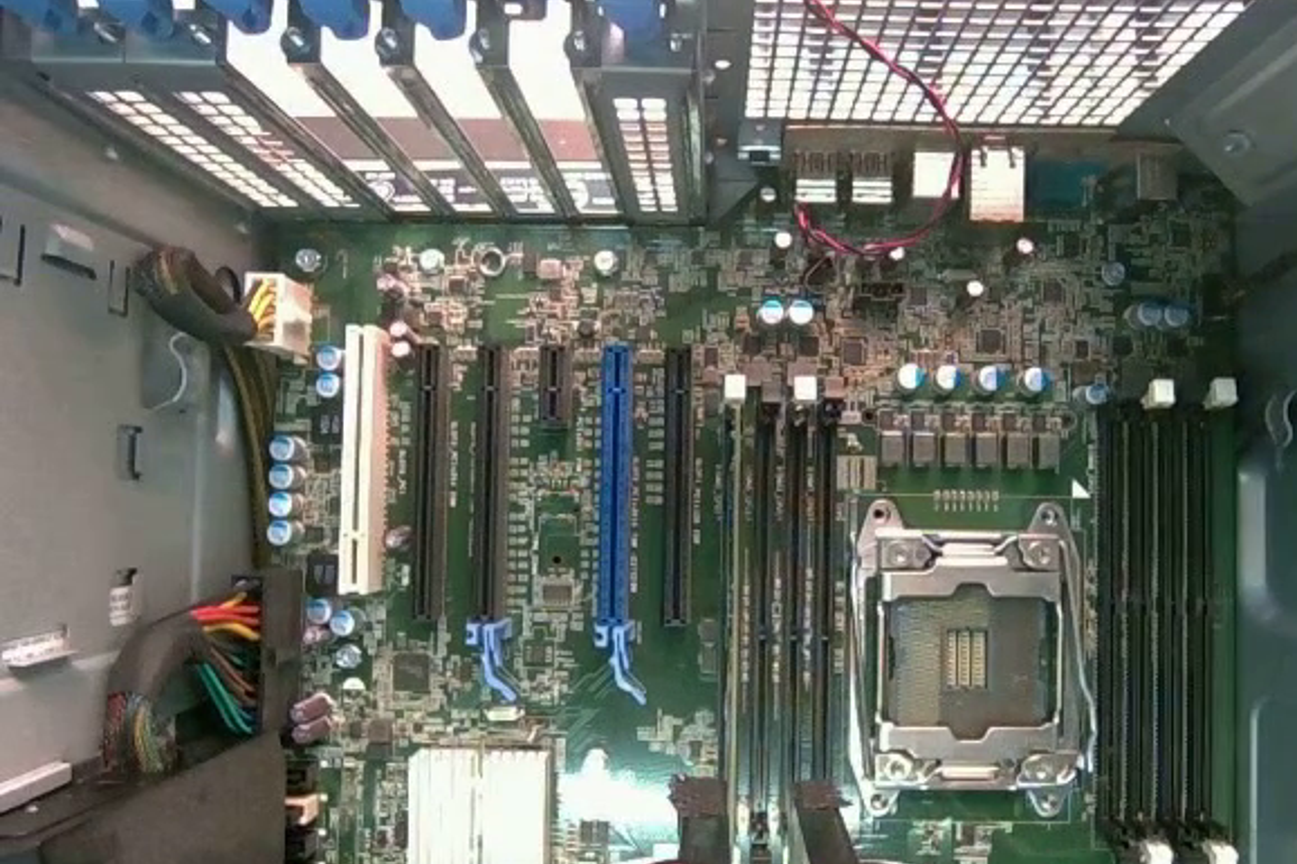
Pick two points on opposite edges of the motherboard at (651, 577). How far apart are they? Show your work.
Real size: about 30.5 cm
Edge pixels: (309, 584), (1231, 567)
Size in pixels = sqrt((1231 - 309)^2 + (584 - 567)^2) = 922 px
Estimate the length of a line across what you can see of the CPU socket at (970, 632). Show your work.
Real size: about 8.4 cm
Edge pixels: (970, 530), (970, 788)
Size in pixels = 788 - 530 = 258 px
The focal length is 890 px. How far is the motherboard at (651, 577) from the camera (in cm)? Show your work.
Distance from the camera = focal length * real size / size in pixels = 890 * 30.5 / 922 = 29.4 cm
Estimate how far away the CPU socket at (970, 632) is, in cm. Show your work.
Distance from the camera = focal length * real size / size in pixels = 890 * 8.4 / 258 = 29.0 cm
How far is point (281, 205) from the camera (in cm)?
28.2
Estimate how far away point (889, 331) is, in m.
0.296
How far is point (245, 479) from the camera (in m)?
0.290
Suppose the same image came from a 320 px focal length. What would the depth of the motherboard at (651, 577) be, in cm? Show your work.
Distance from the camera = focal length * real size / size in pixels = 320 * 30.5 / 922 = 10.6 cm
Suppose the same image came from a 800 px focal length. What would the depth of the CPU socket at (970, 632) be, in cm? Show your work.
Distance from the camera = focal length * real size / size in pixels = 800 * 8.4 / 258 = 26.0 cm
